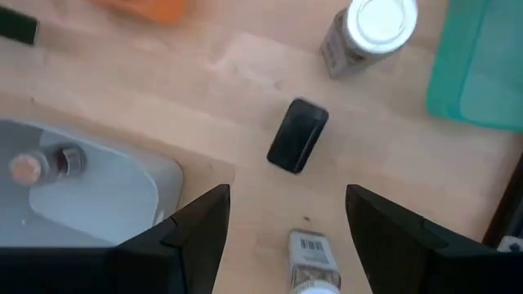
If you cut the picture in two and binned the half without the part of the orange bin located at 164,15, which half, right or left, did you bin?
Right
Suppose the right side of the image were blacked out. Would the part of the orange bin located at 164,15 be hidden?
No
